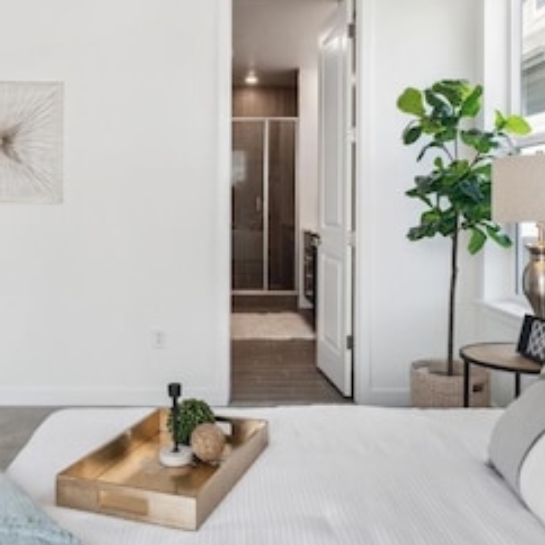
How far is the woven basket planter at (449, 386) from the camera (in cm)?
292.6
